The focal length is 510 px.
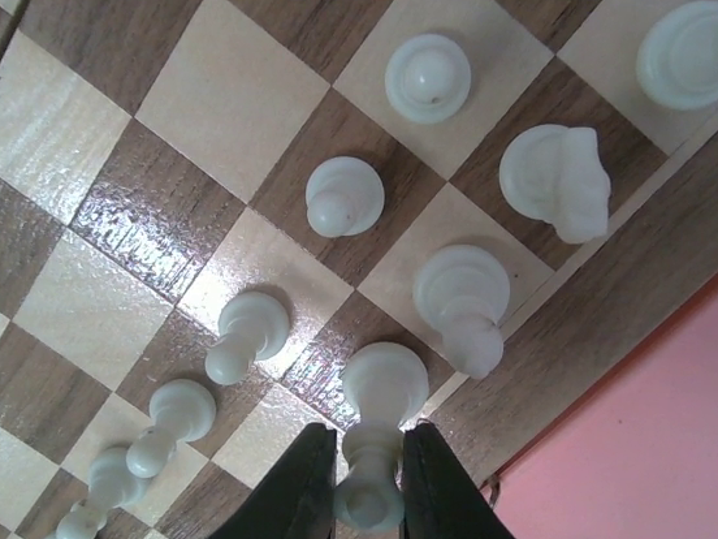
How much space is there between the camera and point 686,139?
95mm

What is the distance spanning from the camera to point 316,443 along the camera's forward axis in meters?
0.078

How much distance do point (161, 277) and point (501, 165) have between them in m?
0.078

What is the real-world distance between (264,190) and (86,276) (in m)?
0.049

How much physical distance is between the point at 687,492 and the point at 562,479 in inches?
1.38

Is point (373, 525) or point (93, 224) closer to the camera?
point (373, 525)

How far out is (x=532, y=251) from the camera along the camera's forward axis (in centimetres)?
10.6

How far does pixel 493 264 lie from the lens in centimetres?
10.2

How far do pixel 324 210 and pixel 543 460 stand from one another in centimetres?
10.5

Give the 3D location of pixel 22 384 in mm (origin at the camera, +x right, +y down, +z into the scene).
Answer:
(-86, 30, 131)

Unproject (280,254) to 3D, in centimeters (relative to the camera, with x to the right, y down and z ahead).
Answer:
(-1.7, -0.3, 11.2)

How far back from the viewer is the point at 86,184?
11.2 centimetres

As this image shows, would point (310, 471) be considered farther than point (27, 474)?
No

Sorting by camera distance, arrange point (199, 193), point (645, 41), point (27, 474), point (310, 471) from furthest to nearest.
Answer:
point (27, 474)
point (199, 193)
point (645, 41)
point (310, 471)

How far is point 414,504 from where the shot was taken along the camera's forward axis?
2.88 inches

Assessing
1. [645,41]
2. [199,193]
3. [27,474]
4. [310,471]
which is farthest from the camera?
[27,474]

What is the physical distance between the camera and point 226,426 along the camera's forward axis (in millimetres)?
128

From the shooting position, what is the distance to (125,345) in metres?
0.124

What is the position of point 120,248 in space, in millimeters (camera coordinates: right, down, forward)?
(-54, -5, 116)

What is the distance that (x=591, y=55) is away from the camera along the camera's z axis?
9.3 centimetres

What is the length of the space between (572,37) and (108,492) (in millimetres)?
143

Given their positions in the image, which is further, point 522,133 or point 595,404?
point 595,404

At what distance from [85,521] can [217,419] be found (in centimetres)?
3.5
